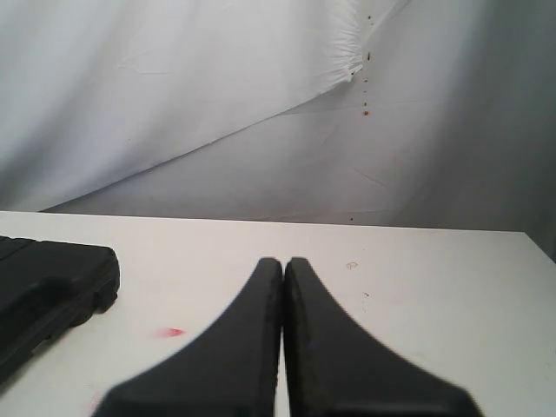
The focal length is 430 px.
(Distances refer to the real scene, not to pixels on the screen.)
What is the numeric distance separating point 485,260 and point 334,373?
0.618 metres

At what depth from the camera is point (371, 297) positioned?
520mm

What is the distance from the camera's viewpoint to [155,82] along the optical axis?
0.928 m

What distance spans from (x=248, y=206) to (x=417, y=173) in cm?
39.6

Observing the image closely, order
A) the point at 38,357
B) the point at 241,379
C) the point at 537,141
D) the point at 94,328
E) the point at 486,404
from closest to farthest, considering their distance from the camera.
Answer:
the point at 241,379 → the point at 486,404 → the point at 38,357 → the point at 94,328 → the point at 537,141

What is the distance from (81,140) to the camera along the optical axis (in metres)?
0.983

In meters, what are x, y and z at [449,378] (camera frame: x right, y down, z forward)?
(0.160, 0.174, 0.402)

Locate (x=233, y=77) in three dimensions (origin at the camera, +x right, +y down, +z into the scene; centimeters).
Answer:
(-9.3, -24.1, 91.4)

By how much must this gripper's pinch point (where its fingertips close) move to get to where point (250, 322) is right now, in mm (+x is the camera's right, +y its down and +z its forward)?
(-7, -9, -40)

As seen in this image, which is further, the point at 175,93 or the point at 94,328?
the point at 175,93

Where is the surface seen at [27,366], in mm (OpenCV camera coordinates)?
(-238, 167, 412)

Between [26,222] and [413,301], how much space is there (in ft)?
2.020

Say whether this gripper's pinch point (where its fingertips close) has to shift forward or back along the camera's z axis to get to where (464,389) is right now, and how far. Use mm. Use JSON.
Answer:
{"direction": "forward", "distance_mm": 270}

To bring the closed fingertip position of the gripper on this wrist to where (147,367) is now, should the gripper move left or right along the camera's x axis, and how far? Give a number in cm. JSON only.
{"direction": "left", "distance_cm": 12.5}

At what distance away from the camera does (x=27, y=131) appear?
3.199ft

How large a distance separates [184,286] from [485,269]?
0.399m

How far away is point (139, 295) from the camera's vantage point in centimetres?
52.2

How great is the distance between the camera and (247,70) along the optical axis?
0.906 meters

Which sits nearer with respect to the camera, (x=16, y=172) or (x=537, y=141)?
(x=537, y=141)

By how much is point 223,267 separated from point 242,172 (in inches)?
17.14

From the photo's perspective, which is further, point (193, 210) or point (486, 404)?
point (193, 210)

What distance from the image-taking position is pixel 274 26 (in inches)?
34.20

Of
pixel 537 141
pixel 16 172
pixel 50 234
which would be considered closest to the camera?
pixel 50 234

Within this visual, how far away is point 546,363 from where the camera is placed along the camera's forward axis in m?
0.421

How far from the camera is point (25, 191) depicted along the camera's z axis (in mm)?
1037

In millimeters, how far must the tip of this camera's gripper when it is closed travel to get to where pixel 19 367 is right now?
375
